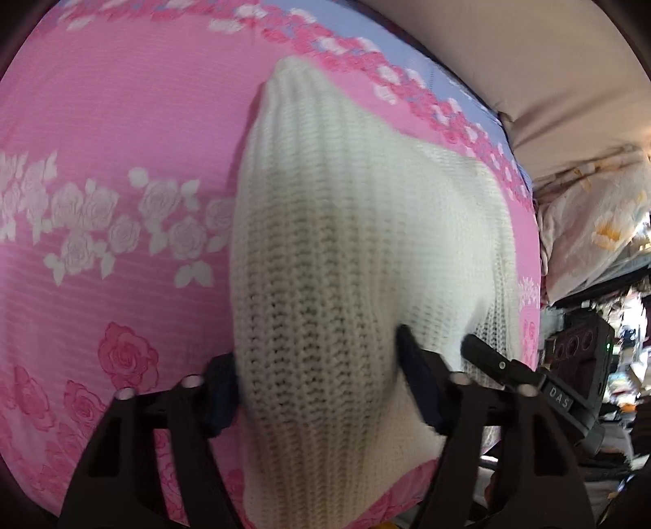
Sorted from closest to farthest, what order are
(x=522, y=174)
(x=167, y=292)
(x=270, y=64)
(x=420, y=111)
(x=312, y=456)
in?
(x=312, y=456) → (x=167, y=292) → (x=270, y=64) → (x=420, y=111) → (x=522, y=174)

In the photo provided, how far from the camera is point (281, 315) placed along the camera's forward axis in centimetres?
8.7

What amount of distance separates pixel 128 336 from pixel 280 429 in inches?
3.35

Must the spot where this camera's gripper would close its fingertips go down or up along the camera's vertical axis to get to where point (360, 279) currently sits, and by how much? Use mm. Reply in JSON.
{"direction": "up", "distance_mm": 29}

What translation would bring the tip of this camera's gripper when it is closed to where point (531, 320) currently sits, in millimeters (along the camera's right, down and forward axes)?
(441, 85, 259)

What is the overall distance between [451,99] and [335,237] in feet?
1.407

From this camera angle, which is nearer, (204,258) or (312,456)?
(312,456)

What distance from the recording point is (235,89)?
140 mm

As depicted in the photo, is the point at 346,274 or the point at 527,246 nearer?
the point at 346,274

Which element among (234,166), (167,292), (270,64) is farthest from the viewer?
(270,64)

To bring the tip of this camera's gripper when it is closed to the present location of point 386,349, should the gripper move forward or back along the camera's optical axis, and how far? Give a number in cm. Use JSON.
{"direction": "back", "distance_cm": 4.1}

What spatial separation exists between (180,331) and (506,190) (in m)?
0.548

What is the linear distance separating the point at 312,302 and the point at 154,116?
0.149 metres

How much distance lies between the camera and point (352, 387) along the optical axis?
0.079m

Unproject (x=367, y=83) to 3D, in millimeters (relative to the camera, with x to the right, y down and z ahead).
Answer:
(45, -198, 217)

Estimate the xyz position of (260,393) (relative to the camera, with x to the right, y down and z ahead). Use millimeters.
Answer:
(-24, 46, 79)

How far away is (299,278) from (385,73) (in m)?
0.304

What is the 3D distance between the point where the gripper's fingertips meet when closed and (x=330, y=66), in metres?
0.245

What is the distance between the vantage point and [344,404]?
3.05 inches

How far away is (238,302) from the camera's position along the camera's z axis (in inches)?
3.58

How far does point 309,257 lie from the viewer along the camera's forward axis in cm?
9.0

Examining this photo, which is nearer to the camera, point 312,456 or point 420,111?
point 312,456

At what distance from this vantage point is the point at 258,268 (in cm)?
9.2

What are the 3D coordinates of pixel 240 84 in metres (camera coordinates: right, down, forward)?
(-0.064, -0.134, 0.142)

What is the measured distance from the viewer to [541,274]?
1.554 feet

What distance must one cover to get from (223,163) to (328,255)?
0.299 ft

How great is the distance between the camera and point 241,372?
82 mm
